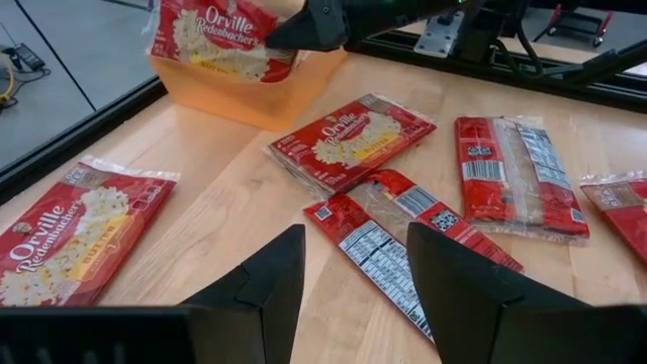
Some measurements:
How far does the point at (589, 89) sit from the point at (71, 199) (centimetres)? 61.6
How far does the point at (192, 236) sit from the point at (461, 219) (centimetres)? 23.8
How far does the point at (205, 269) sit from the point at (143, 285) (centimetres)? 4.8
